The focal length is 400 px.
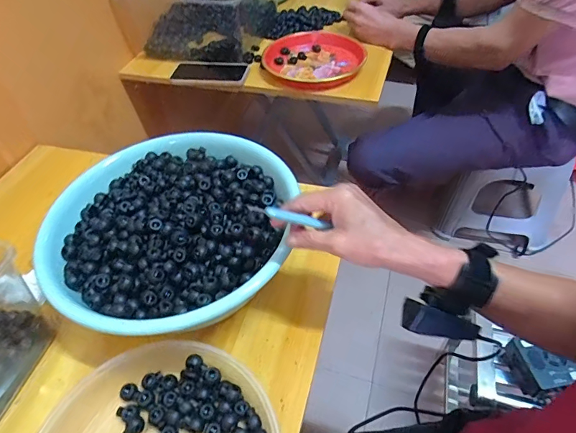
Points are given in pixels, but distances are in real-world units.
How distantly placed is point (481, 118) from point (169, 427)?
0.794 metres

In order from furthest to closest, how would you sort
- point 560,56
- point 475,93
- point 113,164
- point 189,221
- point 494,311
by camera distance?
point 475,93, point 560,56, point 113,164, point 189,221, point 494,311

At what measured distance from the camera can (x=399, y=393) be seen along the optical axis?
87.1 cm

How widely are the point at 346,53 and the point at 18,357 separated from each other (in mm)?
800

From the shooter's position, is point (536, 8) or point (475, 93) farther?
point (475, 93)

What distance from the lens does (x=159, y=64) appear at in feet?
3.013

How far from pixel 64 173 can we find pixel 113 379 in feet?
1.319

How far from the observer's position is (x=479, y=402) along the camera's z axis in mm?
581

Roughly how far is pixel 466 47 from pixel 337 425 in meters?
0.811

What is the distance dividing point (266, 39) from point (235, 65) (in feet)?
0.430

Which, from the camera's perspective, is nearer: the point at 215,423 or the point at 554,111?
the point at 215,423

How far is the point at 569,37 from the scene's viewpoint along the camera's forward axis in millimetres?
697

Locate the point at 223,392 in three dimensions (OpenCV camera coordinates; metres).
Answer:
(-0.064, 0.174, 0.395)

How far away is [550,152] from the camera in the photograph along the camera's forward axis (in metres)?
0.857

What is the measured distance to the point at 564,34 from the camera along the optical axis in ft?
2.275

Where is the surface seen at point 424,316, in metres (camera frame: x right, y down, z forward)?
(0.126, 0.093, 0.369)

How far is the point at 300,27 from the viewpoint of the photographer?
96.7 cm

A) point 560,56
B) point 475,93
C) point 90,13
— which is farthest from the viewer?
point 475,93

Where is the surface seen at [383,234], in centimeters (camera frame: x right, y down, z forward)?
(8.3, 1.5, 34.7)

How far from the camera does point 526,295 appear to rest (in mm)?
347

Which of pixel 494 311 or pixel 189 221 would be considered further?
pixel 189 221

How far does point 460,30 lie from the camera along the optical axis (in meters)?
0.766

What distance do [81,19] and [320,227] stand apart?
75.3 cm
